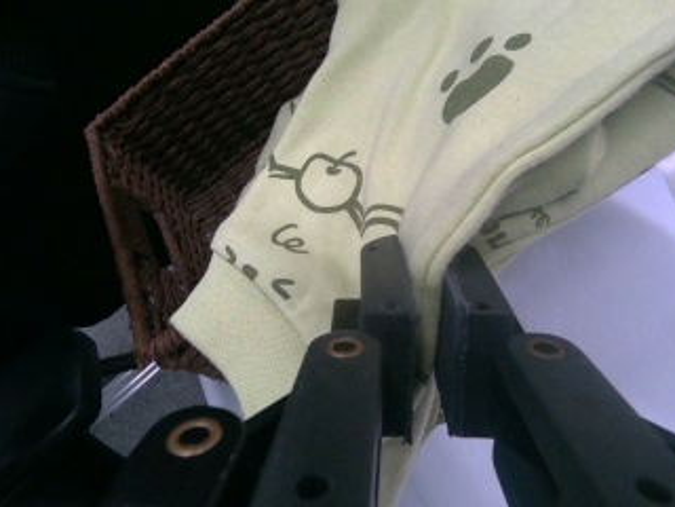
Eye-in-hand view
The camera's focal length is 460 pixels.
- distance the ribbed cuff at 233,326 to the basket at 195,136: 13 in
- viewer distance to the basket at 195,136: 17 in
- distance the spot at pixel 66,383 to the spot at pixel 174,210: 6 in
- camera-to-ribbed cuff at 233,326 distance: 6 in
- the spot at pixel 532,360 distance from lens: 3 in
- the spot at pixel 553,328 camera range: 10 in
